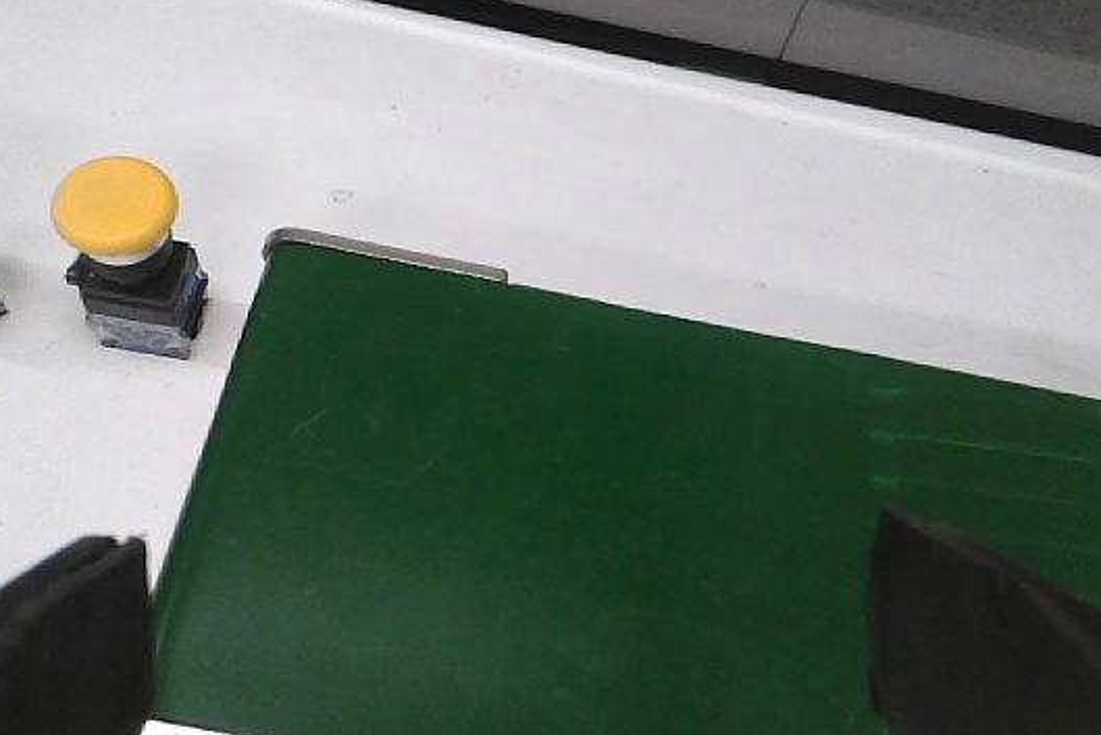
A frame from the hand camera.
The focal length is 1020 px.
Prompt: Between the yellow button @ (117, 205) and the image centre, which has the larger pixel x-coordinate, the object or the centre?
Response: The centre

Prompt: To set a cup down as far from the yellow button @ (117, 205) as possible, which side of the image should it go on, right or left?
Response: Right

